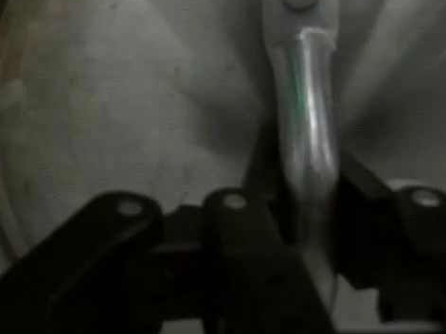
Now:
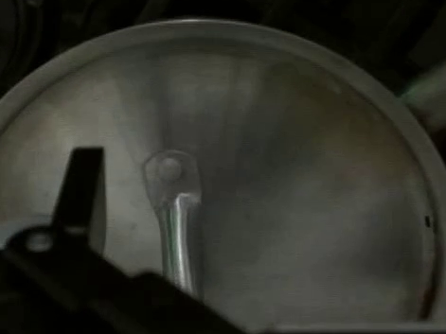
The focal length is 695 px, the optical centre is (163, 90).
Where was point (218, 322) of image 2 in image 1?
on the gripper
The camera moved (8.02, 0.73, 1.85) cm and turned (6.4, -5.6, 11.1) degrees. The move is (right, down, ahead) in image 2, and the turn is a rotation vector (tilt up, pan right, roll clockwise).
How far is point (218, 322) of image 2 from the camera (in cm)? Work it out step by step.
In image 1: it moves with the camera, so can't triangulate
Estimated depth ≈ 8.9 cm
